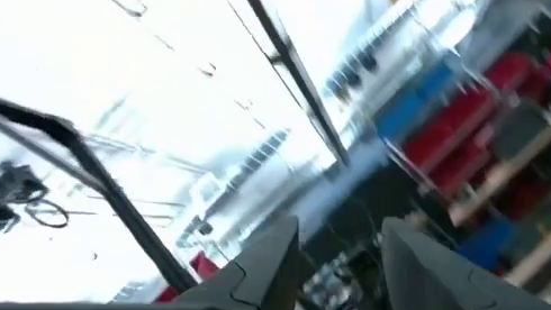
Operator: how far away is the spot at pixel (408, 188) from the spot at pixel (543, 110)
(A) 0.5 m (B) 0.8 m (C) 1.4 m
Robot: C
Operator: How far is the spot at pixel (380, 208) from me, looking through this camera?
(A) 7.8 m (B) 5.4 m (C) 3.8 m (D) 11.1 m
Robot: C
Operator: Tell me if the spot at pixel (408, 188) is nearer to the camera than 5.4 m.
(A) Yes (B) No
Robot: A
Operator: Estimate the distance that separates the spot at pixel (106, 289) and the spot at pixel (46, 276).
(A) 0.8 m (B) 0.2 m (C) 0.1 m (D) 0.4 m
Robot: A
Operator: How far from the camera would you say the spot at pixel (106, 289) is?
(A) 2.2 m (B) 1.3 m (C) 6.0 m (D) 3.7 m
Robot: D
